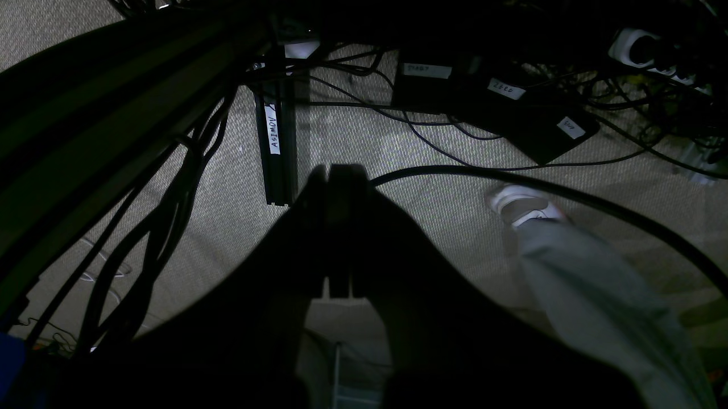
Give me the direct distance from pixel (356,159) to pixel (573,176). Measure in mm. It's about 457 millimetres.
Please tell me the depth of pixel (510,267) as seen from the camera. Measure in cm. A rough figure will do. The camera is 81 centimetres from pixel (510,267).
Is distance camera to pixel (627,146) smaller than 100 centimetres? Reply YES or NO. YES
